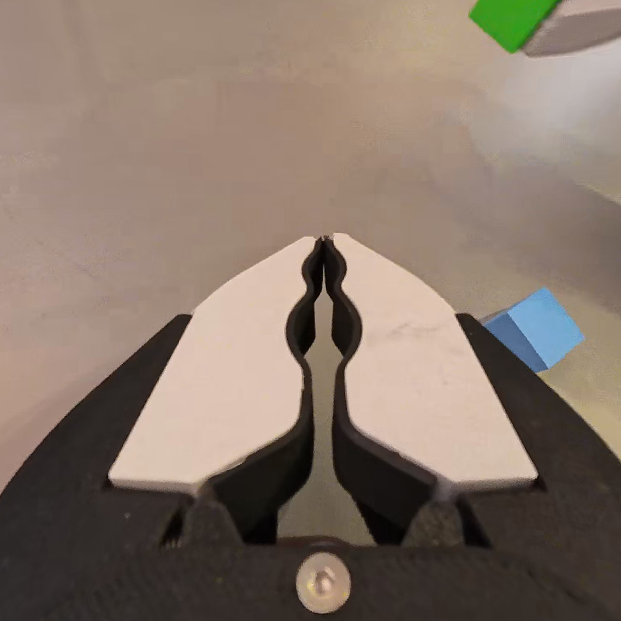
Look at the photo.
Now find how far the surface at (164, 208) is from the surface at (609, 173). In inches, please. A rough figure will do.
10 in.
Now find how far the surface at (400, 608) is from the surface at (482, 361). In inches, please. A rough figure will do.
2 in.
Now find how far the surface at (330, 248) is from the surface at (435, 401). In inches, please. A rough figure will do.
2 in.
